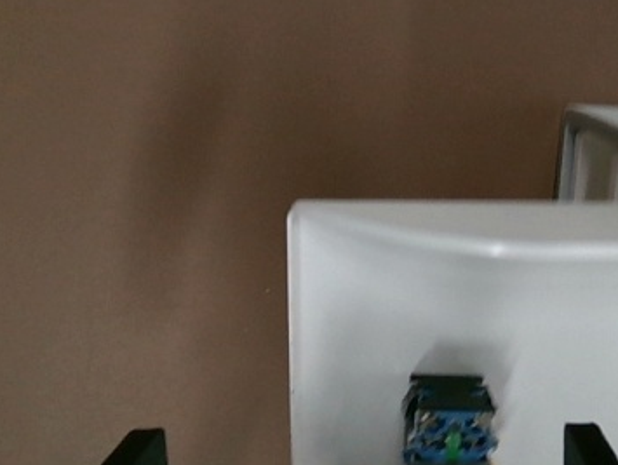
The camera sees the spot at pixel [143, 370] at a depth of 21.1 inches.
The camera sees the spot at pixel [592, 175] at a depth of 16.8 inches.
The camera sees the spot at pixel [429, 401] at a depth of 9.7 inches.
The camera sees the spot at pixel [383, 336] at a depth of 10.2 inches.
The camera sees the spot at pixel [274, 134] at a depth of 18.6 inches.
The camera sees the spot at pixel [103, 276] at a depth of 20.1 inches.
